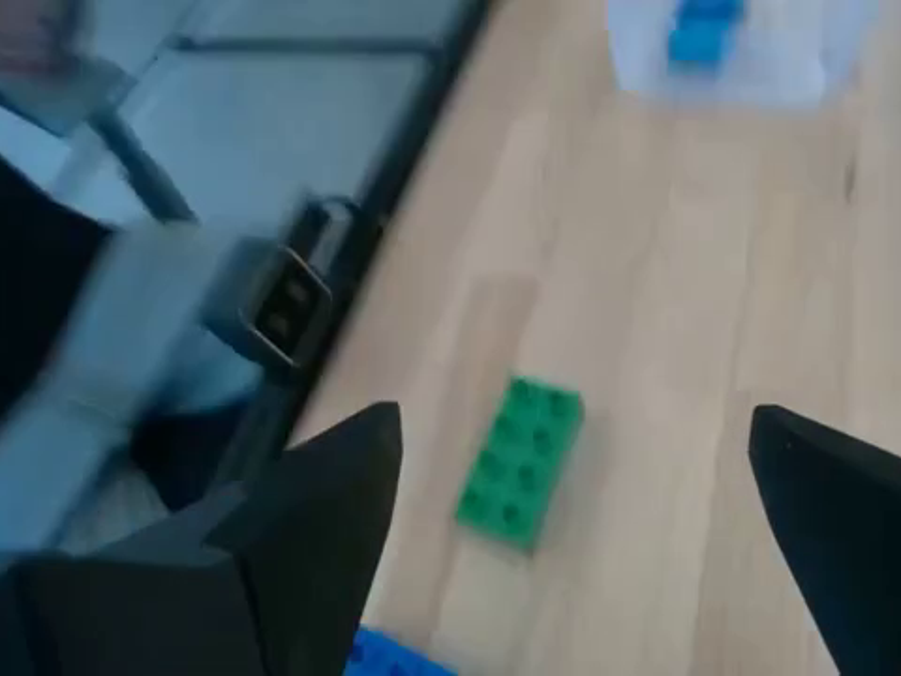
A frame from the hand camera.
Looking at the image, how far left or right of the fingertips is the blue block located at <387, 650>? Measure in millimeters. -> left: 56
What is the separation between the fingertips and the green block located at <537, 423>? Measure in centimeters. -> 13.1
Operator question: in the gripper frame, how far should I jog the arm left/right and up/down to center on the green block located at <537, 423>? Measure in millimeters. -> left: 3, down: 61
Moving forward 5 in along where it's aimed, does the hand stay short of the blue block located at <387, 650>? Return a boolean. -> False
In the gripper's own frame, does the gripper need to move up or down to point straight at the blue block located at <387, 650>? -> down
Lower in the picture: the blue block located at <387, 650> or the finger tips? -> The blue block located at <387, 650>
